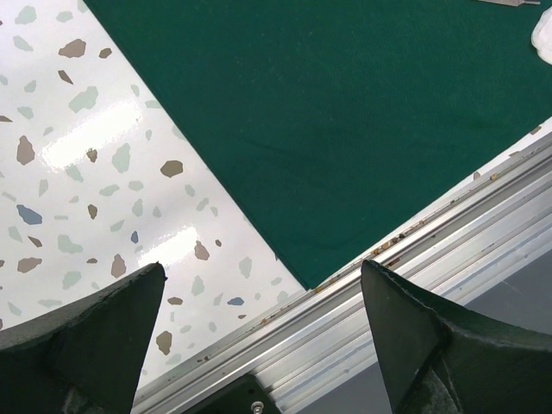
The point at (514, 109) lies at roughly 13.1 inches from the camera.
From where the picture was taken, the point at (21, 367) is about 2.5 inches away.
distance from the point at (514, 109) to the point at (30, 331) is roughly 16.1 inches
From the camera, the point at (457, 208) is more distant than the point at (419, 364) by 10.4 inches.
The point at (430, 266) sits deeper in the scene than the point at (30, 331), by 11.2 inches.
The camera sees the point at (239, 329) at a depth of 13.4 inches.
The 3D distance between the point at (21, 367) and the point at (457, 208) comes to 14.7 inches.
